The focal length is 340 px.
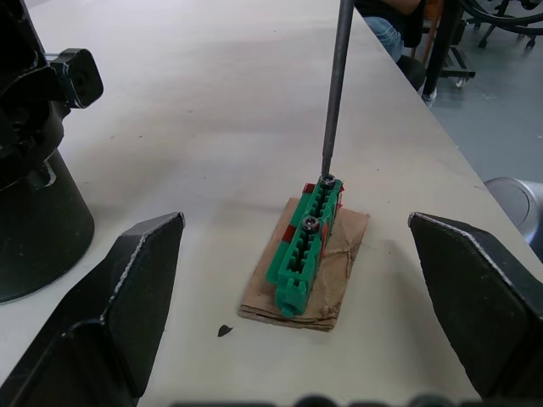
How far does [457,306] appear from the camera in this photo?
7.5cm

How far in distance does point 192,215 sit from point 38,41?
0.217 feet

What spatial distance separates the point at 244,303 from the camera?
9.2 centimetres

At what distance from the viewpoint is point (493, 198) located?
12.7cm

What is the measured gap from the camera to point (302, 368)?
0.081 m

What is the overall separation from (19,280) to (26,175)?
35 millimetres

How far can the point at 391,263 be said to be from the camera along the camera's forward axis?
104 millimetres

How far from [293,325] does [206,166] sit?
0.078 metres

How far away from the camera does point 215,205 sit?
0.124m

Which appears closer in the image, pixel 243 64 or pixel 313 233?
pixel 313 233

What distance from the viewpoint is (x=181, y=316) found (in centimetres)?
9.1

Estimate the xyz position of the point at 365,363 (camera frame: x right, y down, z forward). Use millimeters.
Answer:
(23, 40, 81)

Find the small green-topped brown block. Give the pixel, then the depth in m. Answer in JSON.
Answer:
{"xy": [305, 251], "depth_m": 0.091}

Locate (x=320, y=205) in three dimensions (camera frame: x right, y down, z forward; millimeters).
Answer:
(15, 1, 108)

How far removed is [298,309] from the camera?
0.089 metres

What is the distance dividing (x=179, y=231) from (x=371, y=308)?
5.8 cm

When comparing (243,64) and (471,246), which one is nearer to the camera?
(471,246)
